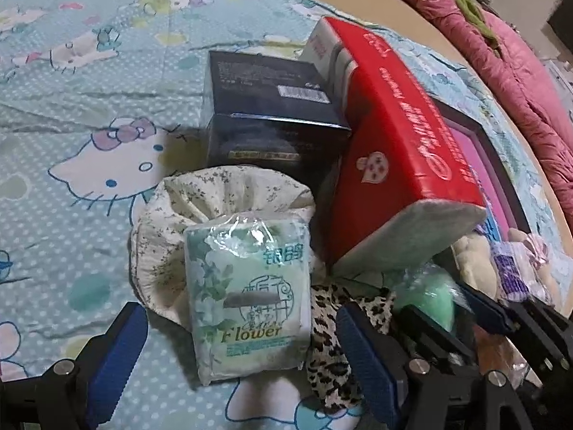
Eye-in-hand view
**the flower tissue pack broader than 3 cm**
yep

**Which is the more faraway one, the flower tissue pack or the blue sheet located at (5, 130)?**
the blue sheet

